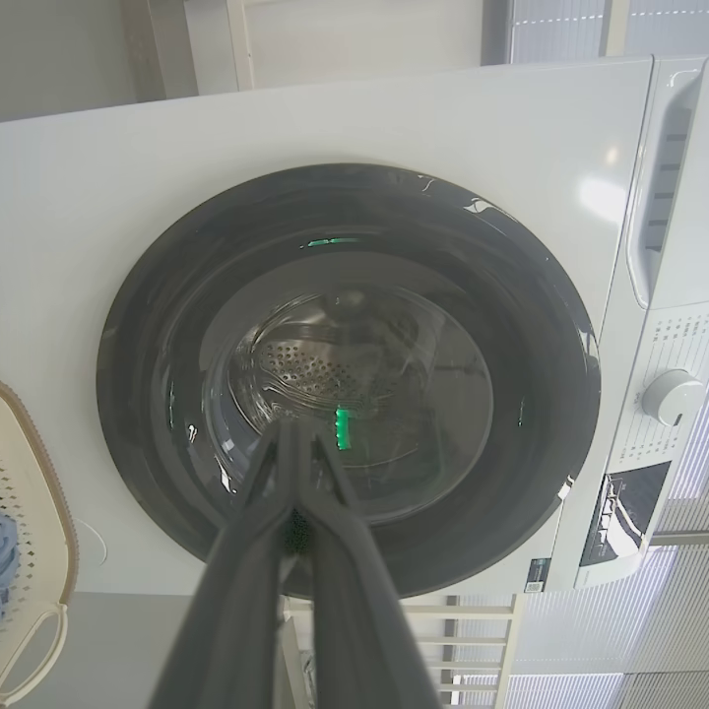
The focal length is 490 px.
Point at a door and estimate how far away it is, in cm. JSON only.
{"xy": [151, 394], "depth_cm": 48.0}
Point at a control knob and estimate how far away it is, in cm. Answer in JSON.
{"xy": [672, 397], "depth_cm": 47.0}
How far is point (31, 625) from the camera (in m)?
0.516
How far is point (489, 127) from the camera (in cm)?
37.5
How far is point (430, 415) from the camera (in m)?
0.531
